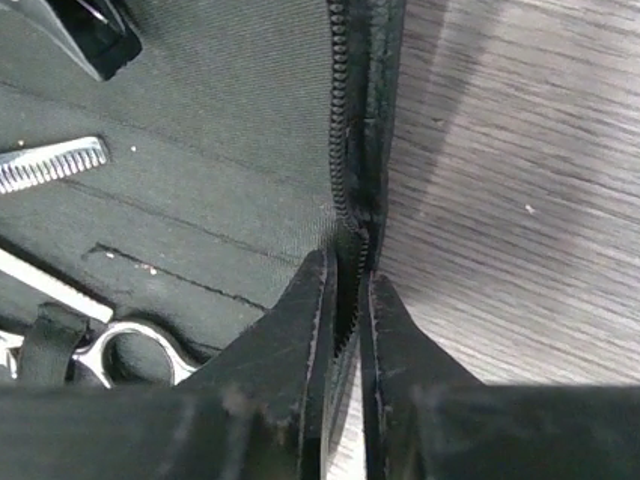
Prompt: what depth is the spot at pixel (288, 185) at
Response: roughly 14.7 cm

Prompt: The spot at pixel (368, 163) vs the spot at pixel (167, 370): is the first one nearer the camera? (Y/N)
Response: Y

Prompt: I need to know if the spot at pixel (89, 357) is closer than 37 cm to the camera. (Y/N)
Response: Y

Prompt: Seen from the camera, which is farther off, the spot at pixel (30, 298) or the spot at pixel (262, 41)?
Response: the spot at pixel (30, 298)

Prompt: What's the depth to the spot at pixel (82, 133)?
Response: roughly 16.4 cm

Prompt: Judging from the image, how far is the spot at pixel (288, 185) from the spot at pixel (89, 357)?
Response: roughly 8.1 cm

